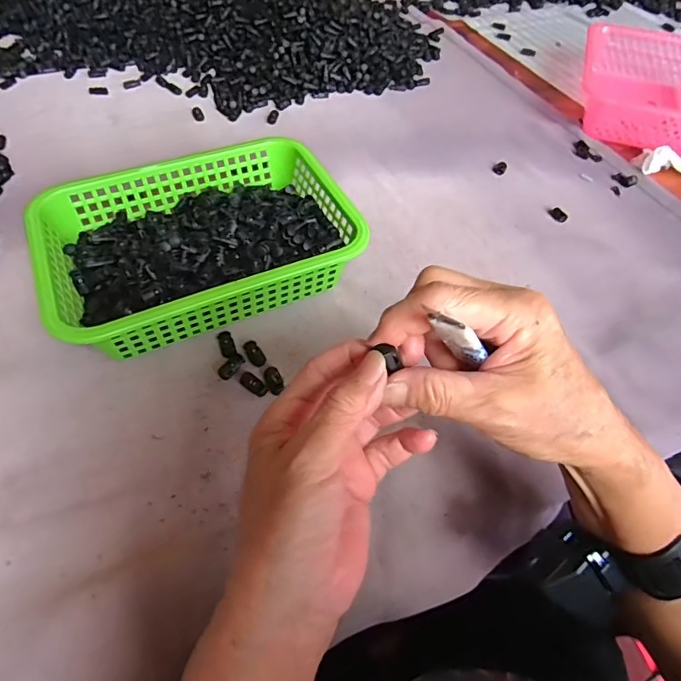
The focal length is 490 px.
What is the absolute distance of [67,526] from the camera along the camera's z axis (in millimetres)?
385

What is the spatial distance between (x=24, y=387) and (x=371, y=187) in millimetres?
461

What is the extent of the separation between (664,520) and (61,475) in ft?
1.407

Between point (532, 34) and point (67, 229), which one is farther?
point (532, 34)

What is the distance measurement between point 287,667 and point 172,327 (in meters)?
0.316

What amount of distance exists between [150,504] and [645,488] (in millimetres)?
345

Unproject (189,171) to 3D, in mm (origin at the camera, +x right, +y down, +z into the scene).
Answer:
(-172, -194, 554)

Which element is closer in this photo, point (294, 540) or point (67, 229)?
point (294, 540)

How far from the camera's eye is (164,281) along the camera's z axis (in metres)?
0.454

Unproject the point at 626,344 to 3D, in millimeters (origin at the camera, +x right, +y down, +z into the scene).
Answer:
(289, 3, 485)

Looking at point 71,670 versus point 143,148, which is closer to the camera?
point 71,670

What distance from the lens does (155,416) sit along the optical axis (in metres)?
0.440

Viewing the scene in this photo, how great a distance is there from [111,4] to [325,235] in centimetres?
83.0

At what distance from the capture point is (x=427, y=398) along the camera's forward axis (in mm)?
223

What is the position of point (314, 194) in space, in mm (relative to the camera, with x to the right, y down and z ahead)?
(-29, -166, 544)

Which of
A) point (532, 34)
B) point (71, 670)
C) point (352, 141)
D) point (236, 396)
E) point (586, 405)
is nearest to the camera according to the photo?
point (586, 405)

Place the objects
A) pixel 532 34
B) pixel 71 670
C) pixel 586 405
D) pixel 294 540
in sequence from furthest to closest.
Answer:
pixel 532 34 > pixel 71 670 > pixel 586 405 > pixel 294 540

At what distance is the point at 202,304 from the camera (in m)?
0.453

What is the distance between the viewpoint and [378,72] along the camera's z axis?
843 mm

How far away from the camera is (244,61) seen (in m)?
0.838

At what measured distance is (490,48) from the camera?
97.1cm

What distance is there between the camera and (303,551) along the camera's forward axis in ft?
0.649

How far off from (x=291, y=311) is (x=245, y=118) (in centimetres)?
42.2
